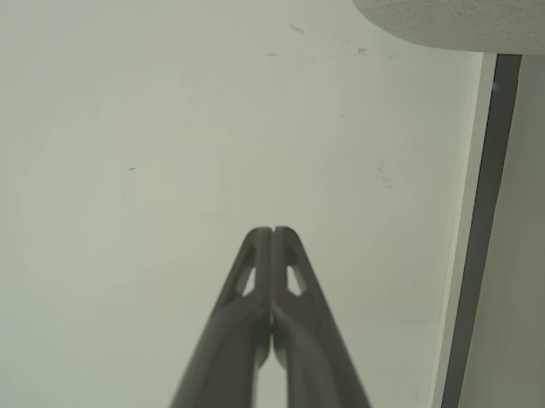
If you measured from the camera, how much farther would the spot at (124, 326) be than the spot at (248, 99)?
Looks like 0.126 m.

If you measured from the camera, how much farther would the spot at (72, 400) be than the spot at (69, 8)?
Looks like 0.238 m.

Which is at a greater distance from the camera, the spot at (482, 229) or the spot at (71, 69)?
The spot at (482, 229) is farther.

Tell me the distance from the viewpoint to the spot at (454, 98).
Looks like 0.641 m.

